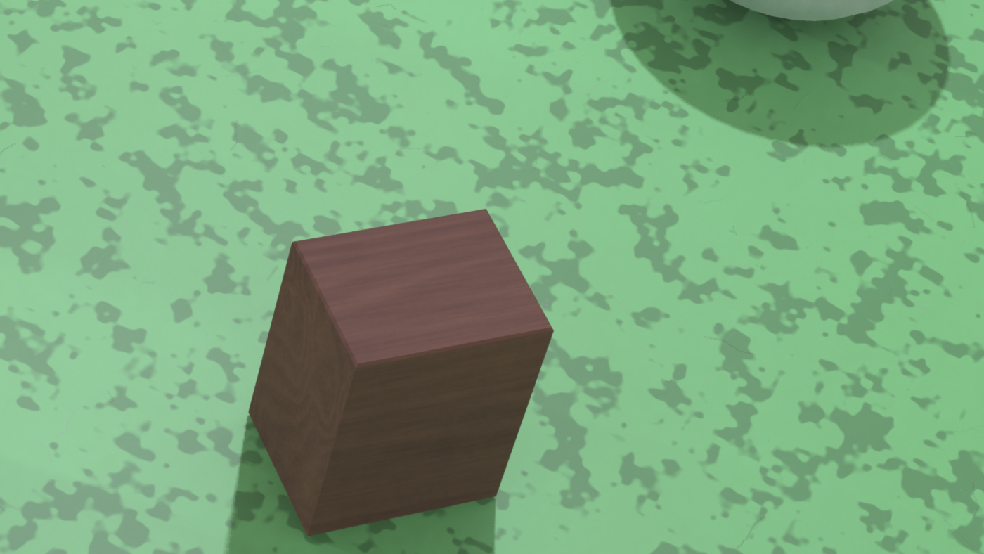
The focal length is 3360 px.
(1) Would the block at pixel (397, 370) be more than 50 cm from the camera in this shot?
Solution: yes
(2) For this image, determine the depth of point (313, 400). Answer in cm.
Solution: 69 cm
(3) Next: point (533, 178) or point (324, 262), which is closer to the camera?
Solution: point (324, 262)
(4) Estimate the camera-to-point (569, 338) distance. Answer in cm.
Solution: 76 cm
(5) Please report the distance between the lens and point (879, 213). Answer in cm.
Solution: 81 cm
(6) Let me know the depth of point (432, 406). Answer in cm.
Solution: 68 cm
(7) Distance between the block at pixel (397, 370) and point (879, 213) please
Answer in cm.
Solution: 18 cm
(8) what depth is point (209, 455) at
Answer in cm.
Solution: 71 cm
